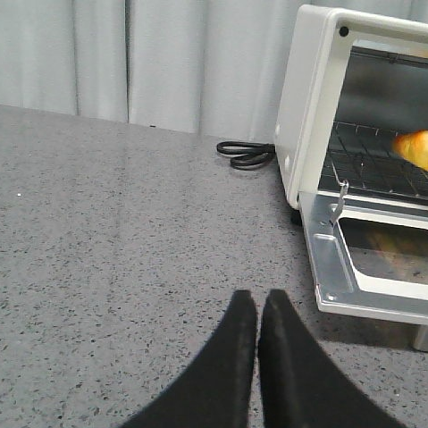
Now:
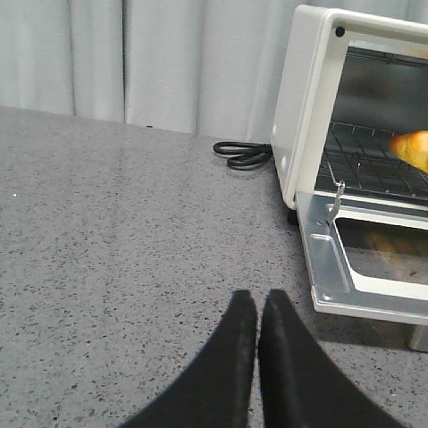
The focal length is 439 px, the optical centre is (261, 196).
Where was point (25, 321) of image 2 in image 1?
[30, 320]
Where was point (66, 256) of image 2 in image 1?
[70, 256]
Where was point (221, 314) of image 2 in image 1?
[223, 314]
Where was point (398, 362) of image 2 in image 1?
[401, 362]
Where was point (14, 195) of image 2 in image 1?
[19, 194]
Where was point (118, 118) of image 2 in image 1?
[121, 118]
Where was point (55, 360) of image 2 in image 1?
[60, 359]
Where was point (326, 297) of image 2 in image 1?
[330, 297]
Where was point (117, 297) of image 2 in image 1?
[121, 296]
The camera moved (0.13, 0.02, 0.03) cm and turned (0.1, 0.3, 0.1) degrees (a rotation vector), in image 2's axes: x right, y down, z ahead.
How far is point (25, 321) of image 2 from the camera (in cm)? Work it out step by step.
Same point in image 1: (30, 320)
Lens distortion: small
Corrected for the turn = (30, 320) rotated by (-0.1, -0.3, -0.1) degrees = (27, 322)
Parallax in x = 27 - 25 = 2 px, too small to triangulate
Depth: about 27.2 cm
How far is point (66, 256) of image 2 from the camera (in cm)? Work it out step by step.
Same point in image 1: (70, 256)
Lens distortion: small
Corrected for the turn = (70, 256) rotated by (-0.1, -0.3, -0.1) degrees = (67, 257)
Parallax in x = 67 - 66 = 1 px, too small to triangulate
Depth: about 33.7 cm
